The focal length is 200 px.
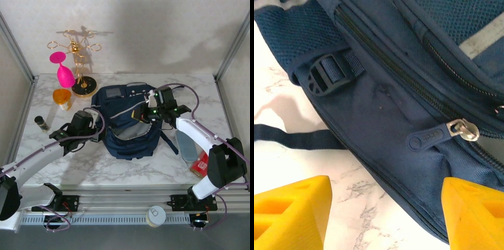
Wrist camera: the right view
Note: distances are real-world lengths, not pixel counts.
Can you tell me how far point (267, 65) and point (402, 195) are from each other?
207 mm

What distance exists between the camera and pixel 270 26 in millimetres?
167

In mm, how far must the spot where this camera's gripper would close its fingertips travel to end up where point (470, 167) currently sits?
70

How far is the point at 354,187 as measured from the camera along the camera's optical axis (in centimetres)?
21.7

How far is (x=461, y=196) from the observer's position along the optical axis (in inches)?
2.86

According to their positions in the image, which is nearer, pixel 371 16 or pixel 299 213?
pixel 299 213

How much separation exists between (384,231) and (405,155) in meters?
0.10

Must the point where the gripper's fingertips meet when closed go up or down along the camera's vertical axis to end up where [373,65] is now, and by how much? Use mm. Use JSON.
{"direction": "up", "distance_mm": 72}

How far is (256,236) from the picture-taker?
0.202ft

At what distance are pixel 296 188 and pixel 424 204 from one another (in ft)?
0.38

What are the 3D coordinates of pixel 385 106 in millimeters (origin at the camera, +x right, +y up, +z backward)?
(5, 15, -161)

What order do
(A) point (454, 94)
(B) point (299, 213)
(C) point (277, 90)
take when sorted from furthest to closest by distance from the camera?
(C) point (277, 90) → (A) point (454, 94) → (B) point (299, 213)

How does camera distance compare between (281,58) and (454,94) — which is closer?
(454,94)

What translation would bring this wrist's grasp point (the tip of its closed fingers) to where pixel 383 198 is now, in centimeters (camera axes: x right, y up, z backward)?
(0.1, -5.0, -12.3)

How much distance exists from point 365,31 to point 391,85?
40 mm

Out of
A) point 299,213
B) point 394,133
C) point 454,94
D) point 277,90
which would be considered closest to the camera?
point 299,213

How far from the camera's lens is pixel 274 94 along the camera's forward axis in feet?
0.76

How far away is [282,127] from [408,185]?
148mm

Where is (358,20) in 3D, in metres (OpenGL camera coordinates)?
(-0.014, 0.071, -0.139)

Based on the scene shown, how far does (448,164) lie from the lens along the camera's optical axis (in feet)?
0.48

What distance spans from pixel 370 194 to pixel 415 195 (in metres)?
0.07

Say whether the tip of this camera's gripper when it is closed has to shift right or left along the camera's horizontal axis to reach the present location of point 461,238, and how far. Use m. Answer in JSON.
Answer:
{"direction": "right", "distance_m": 0.026}

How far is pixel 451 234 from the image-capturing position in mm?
83

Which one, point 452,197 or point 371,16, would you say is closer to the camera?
point 452,197

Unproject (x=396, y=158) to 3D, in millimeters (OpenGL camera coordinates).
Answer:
(14, -27, -161)

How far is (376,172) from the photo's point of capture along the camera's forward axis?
0.17m

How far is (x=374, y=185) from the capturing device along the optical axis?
0.22 meters
